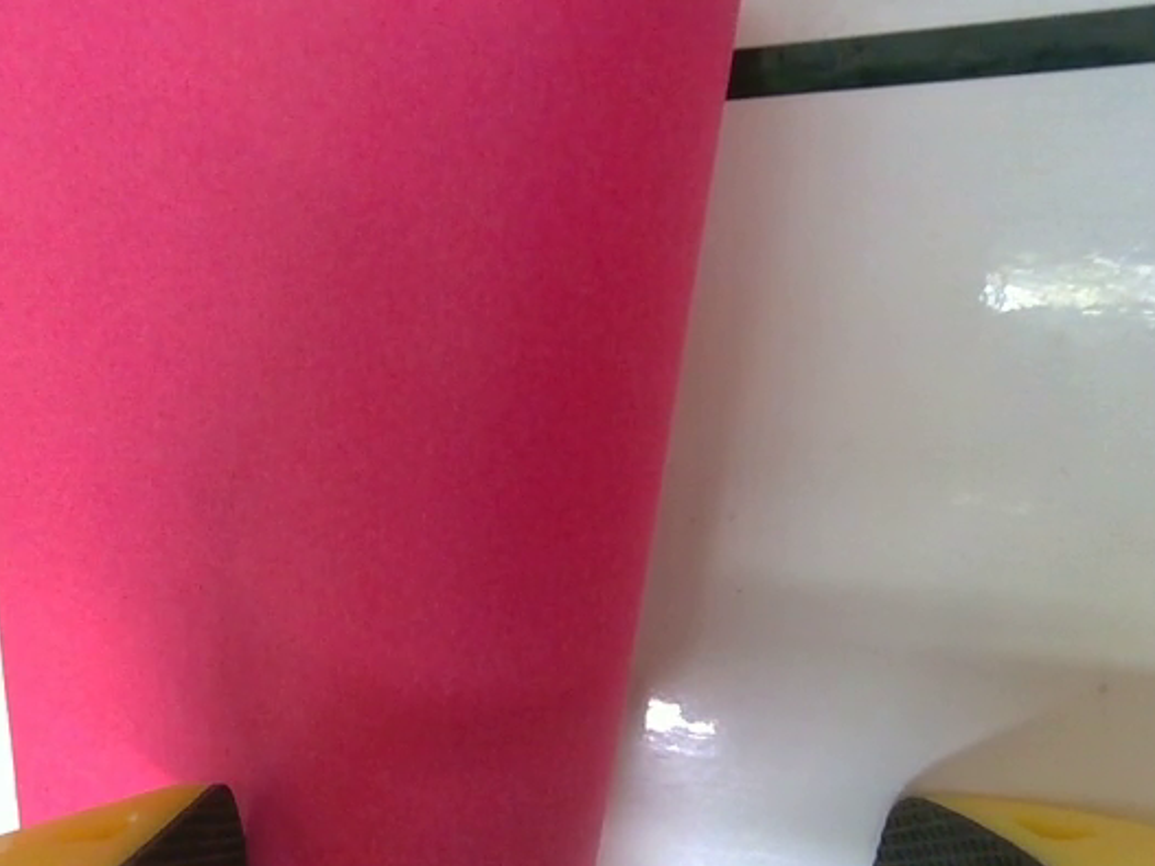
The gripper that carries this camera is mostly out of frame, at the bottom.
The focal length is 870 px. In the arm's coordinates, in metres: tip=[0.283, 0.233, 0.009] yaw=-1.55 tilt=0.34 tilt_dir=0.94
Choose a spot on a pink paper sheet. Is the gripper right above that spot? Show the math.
Pink paper sheet: pixel (329, 248)
Where the gripper would land: (575, 824)
Error right in the picture ≈ -0.019 m
Error up in the picture ≈ 0.060 m
Picture right, in the arm's axes = (cos(yaw), sin(yaw)) = (cos(-1.55), sin(-1.55)) = (0.021, -1.000)
Picture up, in the arm's axes = (-sin(yaw), cos(yaw)) = (1.000, 0.021)
Move = error right * picture right + error up * picture up = -0.019 * (0.021, -1.000) + 0.060 * (1.000, 0.021) = (0.060, 0.020) m
Goal = tip + move = (0.283, 0.233) + (0.060, 0.020) = (0.343, 0.253) m
Distance to move = sqrt(0.060^2 + 0.020^2) = 0.063 m
Lined up (within 0.02 m)? 0.063 >= 0.02, so no
